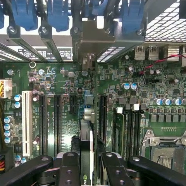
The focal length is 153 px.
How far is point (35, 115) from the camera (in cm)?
20.9
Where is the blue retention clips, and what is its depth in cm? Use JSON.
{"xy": [57, 13], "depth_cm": 8.3}
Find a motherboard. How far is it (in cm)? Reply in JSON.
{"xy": [71, 83], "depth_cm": 20.7}
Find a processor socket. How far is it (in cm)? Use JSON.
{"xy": [167, 149], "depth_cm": 21.5}
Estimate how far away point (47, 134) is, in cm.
21.1
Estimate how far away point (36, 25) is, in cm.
9.1
